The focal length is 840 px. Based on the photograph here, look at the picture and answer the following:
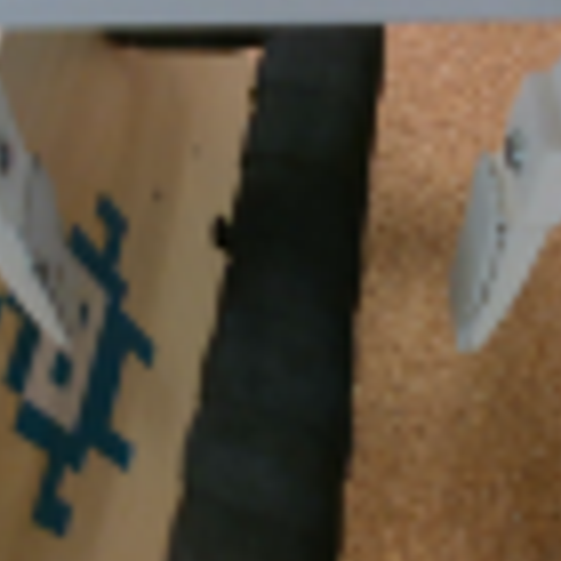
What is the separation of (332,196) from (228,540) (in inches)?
2.93

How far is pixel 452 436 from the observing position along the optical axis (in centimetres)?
30.3

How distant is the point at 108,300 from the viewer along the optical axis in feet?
0.790

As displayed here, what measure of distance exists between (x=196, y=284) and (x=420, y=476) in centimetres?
10.5

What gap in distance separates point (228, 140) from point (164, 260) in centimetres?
7.3

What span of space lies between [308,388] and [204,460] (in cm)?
2.3

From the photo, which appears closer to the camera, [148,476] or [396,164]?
[148,476]

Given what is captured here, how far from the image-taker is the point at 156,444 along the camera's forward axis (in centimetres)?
26.6

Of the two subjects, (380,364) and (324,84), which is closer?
(324,84)

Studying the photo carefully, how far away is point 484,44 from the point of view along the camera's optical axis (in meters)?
0.389

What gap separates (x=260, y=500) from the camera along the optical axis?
0.145m

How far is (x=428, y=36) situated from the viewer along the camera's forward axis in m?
0.401

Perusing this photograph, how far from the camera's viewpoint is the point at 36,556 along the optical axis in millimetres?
206

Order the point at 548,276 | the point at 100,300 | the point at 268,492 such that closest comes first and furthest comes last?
the point at 268,492, the point at 100,300, the point at 548,276

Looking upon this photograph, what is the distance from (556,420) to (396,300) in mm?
75

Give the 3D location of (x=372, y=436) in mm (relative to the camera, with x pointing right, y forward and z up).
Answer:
(34, 309, -58)

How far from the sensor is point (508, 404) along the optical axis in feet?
1.006

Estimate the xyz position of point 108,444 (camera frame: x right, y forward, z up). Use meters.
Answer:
(-0.049, 0.238, -0.047)

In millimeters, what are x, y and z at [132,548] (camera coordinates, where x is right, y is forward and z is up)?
(-44, 249, -79)

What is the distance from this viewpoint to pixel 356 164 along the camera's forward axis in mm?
186

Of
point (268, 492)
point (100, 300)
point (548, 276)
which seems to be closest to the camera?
point (268, 492)

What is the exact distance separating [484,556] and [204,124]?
0.181m
